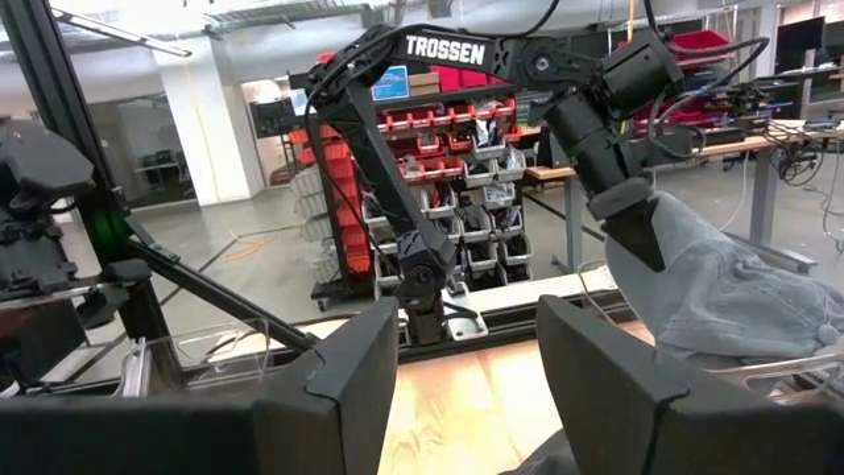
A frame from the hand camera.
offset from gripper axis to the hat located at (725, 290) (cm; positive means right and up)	22.8, -9.8
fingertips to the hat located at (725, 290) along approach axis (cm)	19.7
